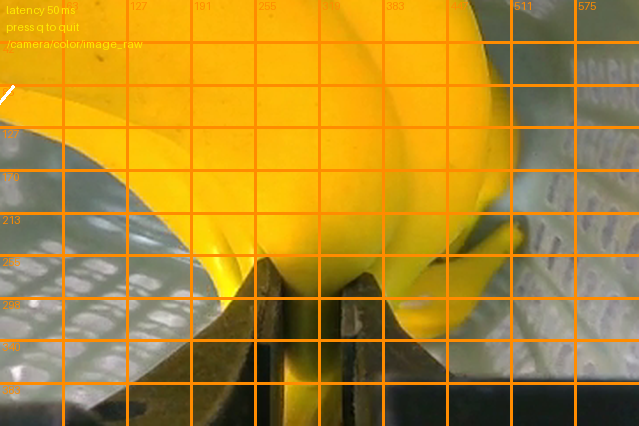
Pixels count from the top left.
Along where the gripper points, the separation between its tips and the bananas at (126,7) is 11 mm.
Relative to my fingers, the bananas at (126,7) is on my left.
